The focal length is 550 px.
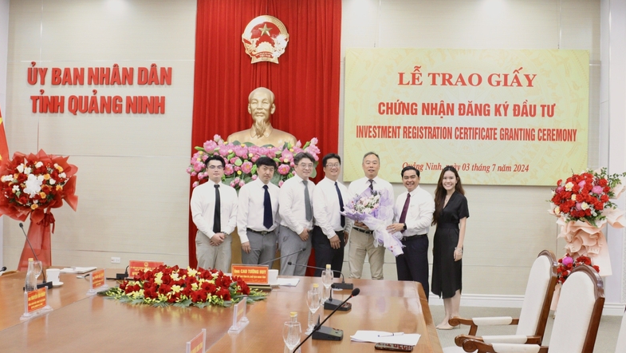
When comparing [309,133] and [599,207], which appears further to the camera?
[309,133]

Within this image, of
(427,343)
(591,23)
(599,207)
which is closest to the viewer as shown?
(427,343)

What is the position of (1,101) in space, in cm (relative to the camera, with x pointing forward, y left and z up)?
(645, 369, 89)

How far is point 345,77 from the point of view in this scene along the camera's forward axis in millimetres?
6157

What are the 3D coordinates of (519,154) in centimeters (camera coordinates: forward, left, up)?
(603, -228, 24)

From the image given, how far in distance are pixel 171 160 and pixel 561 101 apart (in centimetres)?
444

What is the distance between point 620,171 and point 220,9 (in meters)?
4.73

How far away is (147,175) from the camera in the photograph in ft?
21.0

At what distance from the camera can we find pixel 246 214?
5250 millimetres

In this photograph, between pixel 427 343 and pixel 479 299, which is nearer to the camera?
pixel 427 343

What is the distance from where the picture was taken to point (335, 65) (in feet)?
20.2

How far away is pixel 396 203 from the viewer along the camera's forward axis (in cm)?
533

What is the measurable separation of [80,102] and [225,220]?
8.49ft

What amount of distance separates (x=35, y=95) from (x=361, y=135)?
3.91 metres

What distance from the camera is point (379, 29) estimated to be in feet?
20.4

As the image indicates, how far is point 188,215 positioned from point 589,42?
4913 mm

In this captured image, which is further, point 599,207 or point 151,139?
point 151,139

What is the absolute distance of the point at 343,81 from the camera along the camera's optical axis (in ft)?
20.4

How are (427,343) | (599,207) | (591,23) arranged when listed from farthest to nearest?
(591,23)
(599,207)
(427,343)

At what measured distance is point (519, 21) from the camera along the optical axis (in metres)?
6.12

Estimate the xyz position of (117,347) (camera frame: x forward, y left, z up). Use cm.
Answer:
(209, 75, -65)

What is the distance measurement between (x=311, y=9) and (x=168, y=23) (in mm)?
1685

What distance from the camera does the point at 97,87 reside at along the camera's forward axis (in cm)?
646
